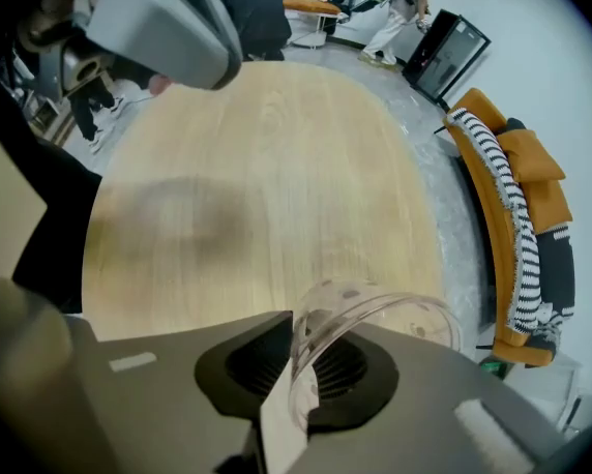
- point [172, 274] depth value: 4.8 in
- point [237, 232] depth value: 5.4 in
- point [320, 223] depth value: 5.7 in
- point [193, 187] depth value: 5.6 in
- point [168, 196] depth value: 5.4 in
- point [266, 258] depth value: 5.3 in
